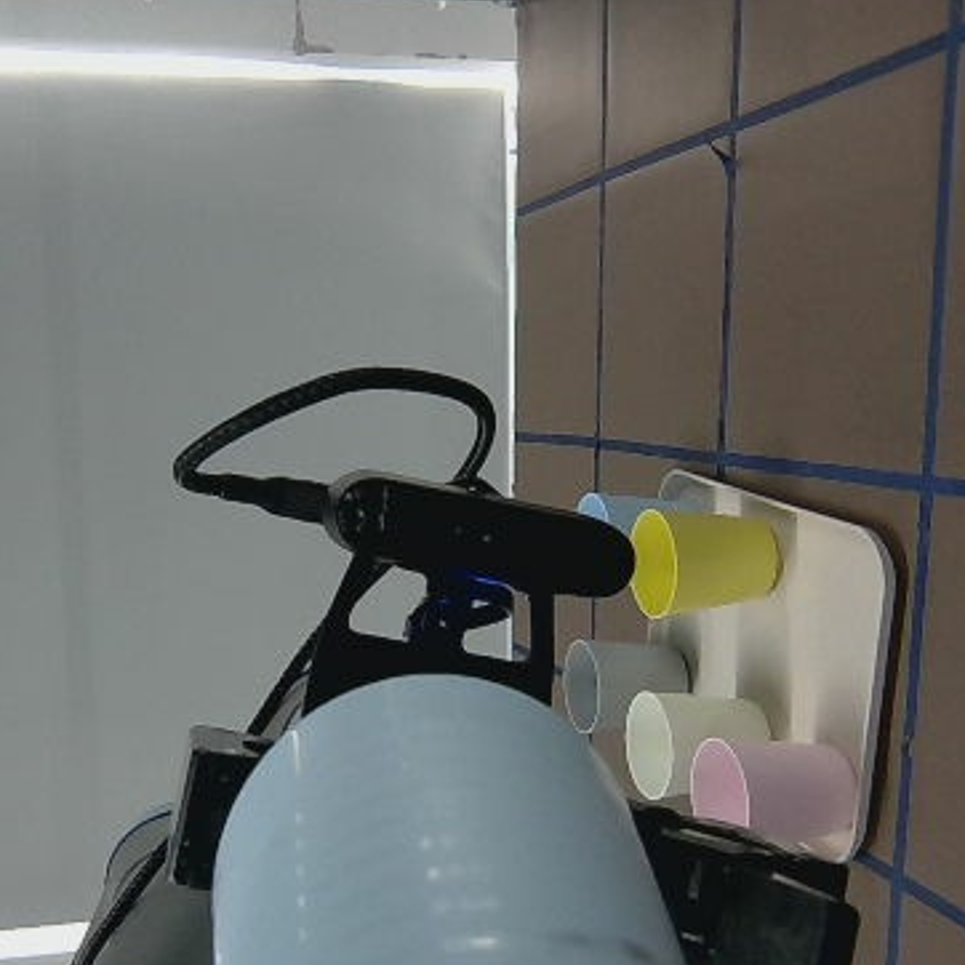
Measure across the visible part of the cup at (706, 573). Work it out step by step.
Real span ≈ 6.3 cm
Edges: (706, 515), (706, 606)
Span in the image = 606 - 515 = 91 px
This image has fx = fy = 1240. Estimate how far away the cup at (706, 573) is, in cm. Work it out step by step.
Depth = focal length · real span / span in the image = 1240 · 6.3 / 91 = 85.8 cm
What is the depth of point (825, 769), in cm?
77.8
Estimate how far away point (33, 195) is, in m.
1.476
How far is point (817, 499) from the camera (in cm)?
81.5
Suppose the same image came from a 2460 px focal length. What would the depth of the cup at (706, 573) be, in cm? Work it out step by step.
Depth = focal length · real span / span in the image = 2460 · 6.3 / 91 = 170.3 cm
